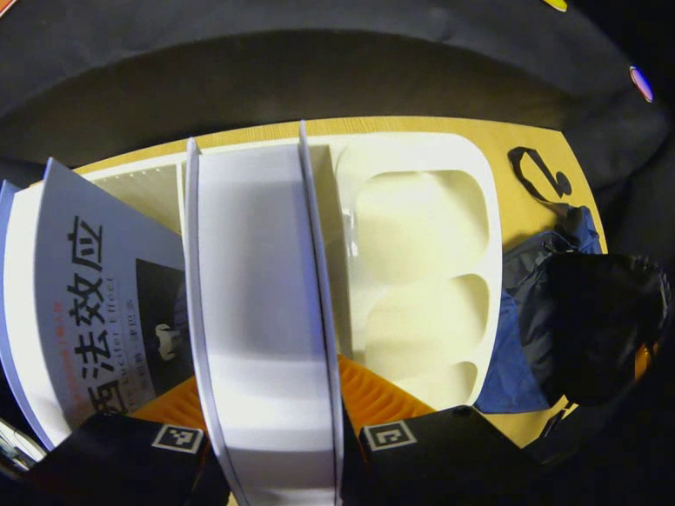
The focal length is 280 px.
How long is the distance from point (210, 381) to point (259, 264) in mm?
49

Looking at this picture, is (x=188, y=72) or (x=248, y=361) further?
(x=188, y=72)

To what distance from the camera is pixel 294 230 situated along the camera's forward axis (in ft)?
0.308

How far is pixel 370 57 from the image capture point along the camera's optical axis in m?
0.212

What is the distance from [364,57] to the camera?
0.211 m

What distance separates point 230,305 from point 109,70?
265 millimetres

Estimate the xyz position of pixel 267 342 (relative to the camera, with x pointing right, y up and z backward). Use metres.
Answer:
(-0.021, -0.033, -0.082)

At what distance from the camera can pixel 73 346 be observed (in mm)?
53

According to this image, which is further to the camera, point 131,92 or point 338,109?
point 338,109

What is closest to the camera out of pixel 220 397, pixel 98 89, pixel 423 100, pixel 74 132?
pixel 220 397

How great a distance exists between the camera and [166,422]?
6.3 cm

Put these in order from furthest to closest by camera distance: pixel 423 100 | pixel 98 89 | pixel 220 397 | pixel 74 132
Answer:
pixel 423 100
pixel 74 132
pixel 98 89
pixel 220 397

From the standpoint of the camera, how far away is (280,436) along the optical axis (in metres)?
0.074

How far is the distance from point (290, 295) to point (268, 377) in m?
0.032

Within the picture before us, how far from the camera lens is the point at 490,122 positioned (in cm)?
38.3

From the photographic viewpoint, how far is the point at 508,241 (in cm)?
34.9

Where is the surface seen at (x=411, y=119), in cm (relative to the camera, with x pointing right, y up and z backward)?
(12.0, 22.3, -36.0)

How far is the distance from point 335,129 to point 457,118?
0.217 meters

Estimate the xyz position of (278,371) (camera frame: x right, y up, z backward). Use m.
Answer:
(-0.017, -0.044, -0.080)

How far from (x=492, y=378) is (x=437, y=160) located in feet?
1.085

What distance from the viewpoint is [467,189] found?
0.490 feet

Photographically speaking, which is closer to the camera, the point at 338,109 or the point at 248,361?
the point at 248,361

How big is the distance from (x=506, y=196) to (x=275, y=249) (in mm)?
407
